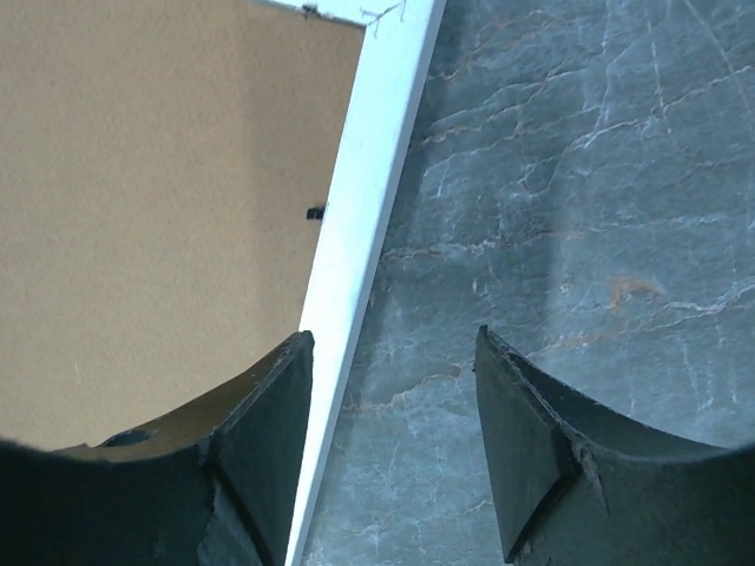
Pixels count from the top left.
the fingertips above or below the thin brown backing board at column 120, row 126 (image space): Below
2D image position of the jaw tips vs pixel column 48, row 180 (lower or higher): Lower
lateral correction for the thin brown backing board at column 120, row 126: Left
